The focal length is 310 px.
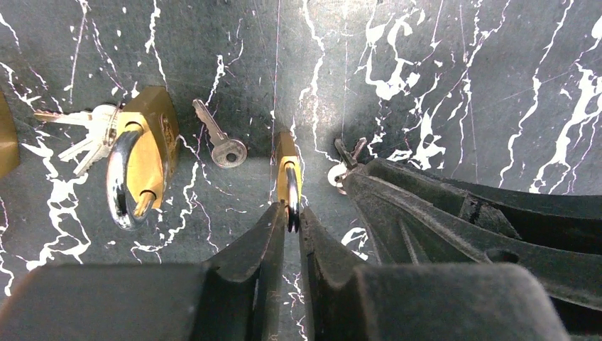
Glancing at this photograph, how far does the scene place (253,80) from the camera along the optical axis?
0.158m

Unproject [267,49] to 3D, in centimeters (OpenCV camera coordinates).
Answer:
(-1.4, -6.1, 15.2)

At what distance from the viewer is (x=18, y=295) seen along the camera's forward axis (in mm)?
32

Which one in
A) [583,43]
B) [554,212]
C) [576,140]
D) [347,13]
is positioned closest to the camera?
[554,212]

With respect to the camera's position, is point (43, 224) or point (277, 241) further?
point (43, 224)

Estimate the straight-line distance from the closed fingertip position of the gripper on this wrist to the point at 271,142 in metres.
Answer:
0.047

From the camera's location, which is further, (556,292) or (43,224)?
(43,224)

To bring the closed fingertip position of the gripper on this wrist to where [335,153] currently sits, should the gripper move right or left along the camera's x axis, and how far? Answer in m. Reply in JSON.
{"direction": "right", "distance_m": 0.026}

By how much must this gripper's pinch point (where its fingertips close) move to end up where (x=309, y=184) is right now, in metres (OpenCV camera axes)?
(0.011, -0.011, 0.045)

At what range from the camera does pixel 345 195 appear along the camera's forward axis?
0.663 feet

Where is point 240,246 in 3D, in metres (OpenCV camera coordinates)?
(-0.017, 0.022, 0.093)

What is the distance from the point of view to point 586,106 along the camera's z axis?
0.623 ft

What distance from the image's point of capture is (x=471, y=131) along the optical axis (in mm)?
189

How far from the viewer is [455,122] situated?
0.606 ft

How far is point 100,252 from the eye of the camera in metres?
0.202

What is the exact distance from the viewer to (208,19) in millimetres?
142

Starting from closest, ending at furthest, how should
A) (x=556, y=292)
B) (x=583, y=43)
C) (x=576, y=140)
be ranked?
(x=556, y=292) < (x=583, y=43) < (x=576, y=140)

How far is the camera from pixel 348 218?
0.696 ft

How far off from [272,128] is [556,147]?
7.51 inches

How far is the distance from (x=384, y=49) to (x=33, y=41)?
166 mm

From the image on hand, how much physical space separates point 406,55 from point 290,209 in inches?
4.03

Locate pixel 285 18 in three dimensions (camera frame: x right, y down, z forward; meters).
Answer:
(-0.005, -0.074, 0.146)

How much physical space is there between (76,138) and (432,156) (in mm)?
207

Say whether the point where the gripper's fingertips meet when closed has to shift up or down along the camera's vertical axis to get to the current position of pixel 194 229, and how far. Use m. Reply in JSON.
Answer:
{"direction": "down", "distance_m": 0.019}

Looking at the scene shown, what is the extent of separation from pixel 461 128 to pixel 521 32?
0.189ft

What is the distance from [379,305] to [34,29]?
0.181 m
